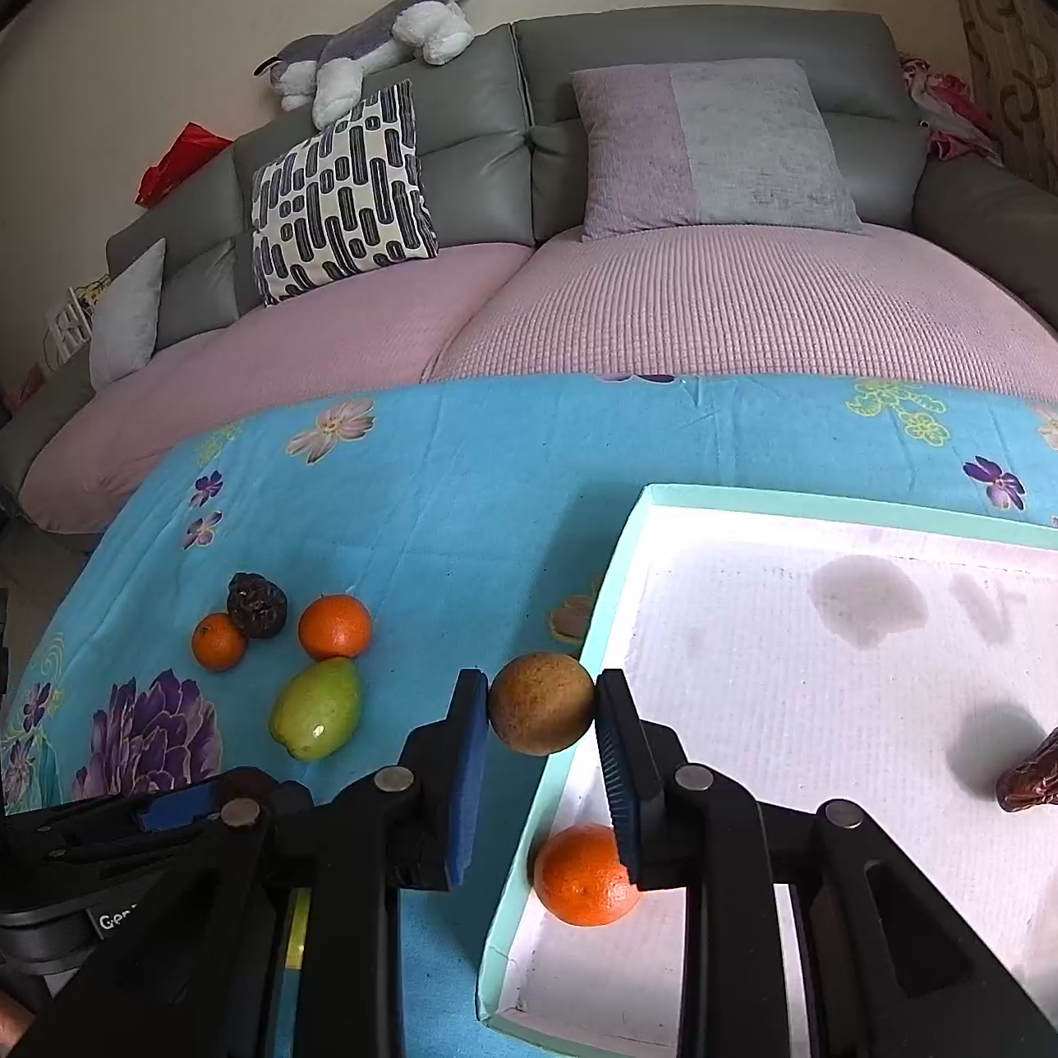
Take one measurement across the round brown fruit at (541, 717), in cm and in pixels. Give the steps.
True span ≈ 2.5 cm
Edge pixels: (541, 651), (541, 756)
Span in the image = 756 - 651 = 105 px
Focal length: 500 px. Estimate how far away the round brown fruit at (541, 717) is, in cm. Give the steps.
Distance from the camera = focal length * true span / span in the image = 500 * 2.5 / 105 = 11.9 cm
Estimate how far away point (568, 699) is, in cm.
11.0
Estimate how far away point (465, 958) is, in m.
0.141
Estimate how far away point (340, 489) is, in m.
0.339
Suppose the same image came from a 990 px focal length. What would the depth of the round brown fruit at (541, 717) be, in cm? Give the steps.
Distance from the camera = focal length * true span / span in the image = 990 * 2.5 / 105 = 23.6 cm
